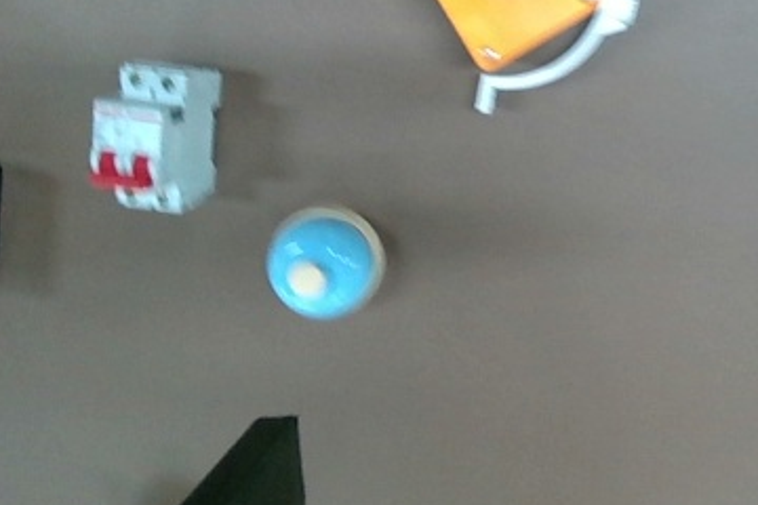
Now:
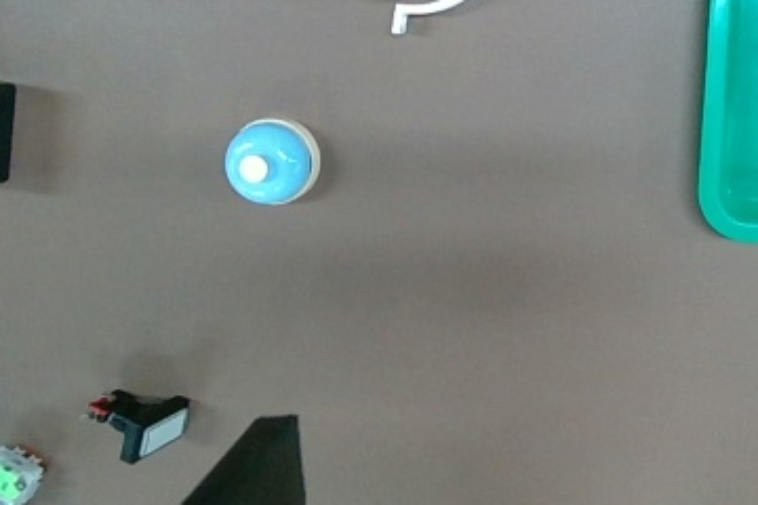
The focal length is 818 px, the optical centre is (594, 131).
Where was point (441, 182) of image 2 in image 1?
[531, 286]
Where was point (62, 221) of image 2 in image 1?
[63, 328]
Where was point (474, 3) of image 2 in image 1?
[580, 72]
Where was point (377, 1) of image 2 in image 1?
[458, 67]
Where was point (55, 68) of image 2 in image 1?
[52, 144]
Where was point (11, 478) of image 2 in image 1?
out of view
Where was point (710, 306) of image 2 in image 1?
out of view
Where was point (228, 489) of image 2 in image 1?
on the gripper
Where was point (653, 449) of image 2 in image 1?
out of view
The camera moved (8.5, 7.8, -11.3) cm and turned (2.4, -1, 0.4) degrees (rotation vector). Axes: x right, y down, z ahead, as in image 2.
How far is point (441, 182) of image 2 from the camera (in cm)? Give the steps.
Same point in image 1: (531, 286)
Lens distortion: small
With the camera's turn undone = (531, 286) rotated by (-2.4, 1, -0.4) degrees = (546, 322)
Shift in y = 322 - 182 = 140 px
Pixels from centre = 322 - 131 = 191 px
Depth = (focal length × move down - pixels from centre × move ahead) / shift = (818 × 7.8 - 191 × (-11.3)) / 140 = (6380.4 - (-2158.3)) / 140 = 8538.7 / 140 = 61.0 cm
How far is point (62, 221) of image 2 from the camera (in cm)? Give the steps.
Same point in image 1: (63, 328)
Lens distortion: small
With the camera's turn undone = (63, 328) rotated by (-2.4, 1, -0.4) degrees = (79, 366)
Shift in y = 366 - 221 = 145 px
Pixels from centre = 366 - 131 = 235 px
Depth = (focal length × move down - pixels from centre × move ahead) / shift = (818 × 7.8 - 235 × (-11.3)) / 145 = (6380.4 - (-2655.5)) / 145 = 9035.9 / 145 = 62.3 cm
